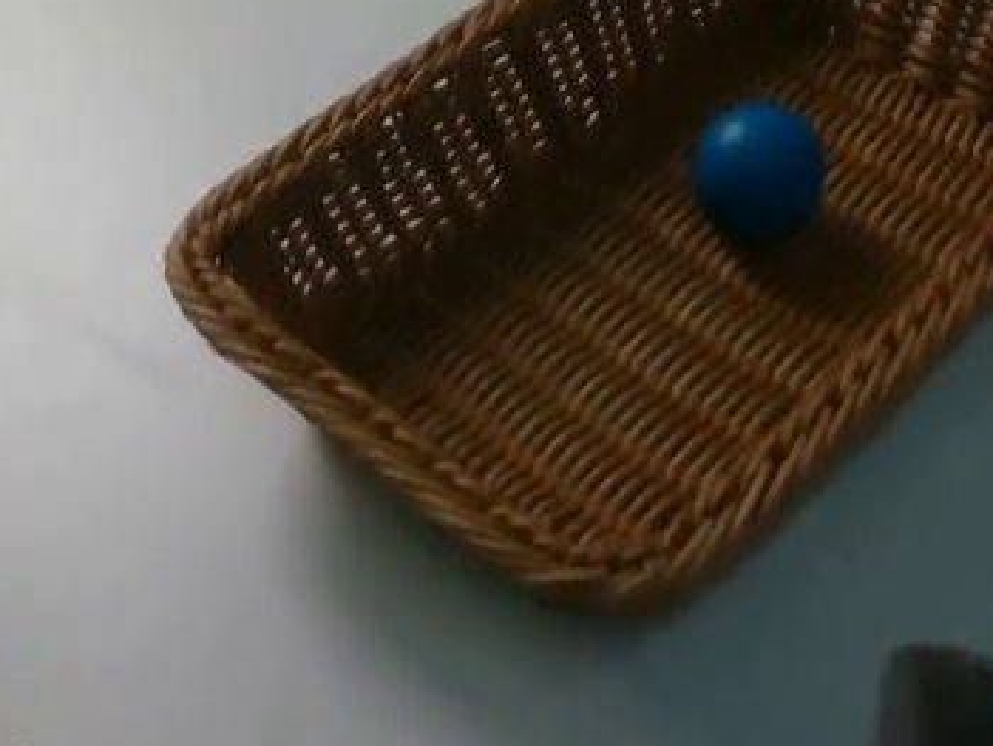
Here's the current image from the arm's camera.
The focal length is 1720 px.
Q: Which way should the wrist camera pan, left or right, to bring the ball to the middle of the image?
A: right
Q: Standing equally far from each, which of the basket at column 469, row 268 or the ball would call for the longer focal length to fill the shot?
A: the ball
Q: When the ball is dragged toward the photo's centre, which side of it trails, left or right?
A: right
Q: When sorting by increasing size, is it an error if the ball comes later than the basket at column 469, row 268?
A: yes
